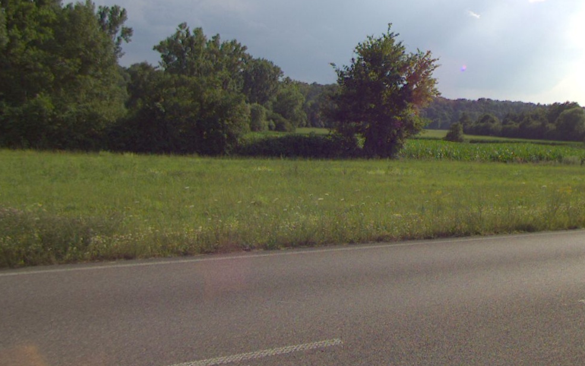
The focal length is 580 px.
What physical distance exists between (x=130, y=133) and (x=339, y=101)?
14.4 metres

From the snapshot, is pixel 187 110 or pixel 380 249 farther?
pixel 187 110

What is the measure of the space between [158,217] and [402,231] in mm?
4084

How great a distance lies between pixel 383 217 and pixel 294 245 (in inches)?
94.2

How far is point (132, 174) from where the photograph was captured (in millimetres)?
17808

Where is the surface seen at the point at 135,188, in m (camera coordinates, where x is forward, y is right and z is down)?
(14.16, -3.62, 0.11)

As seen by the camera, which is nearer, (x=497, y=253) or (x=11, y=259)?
(x=11, y=259)

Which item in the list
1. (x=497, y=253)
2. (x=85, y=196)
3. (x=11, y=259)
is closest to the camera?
(x=11, y=259)

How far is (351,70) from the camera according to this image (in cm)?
4357

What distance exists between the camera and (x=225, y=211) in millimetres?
11442

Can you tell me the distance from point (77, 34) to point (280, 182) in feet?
103

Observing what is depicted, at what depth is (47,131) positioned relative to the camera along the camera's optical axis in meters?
37.5

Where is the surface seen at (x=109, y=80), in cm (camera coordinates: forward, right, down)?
(4416, -1317, -722)

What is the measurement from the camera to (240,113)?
132 feet

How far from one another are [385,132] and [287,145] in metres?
7.65

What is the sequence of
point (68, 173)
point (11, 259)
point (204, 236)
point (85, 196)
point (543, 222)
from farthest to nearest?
point (68, 173), point (85, 196), point (543, 222), point (204, 236), point (11, 259)

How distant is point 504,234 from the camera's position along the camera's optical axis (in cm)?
996

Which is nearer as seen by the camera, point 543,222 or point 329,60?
point 543,222

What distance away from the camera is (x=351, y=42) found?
43256mm

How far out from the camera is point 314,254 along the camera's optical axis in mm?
8161

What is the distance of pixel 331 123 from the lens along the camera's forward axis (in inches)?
1627

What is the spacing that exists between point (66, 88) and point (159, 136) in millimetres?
6596

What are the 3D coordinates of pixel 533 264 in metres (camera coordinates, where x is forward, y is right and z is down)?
(7.61, 3.24, 1.05)
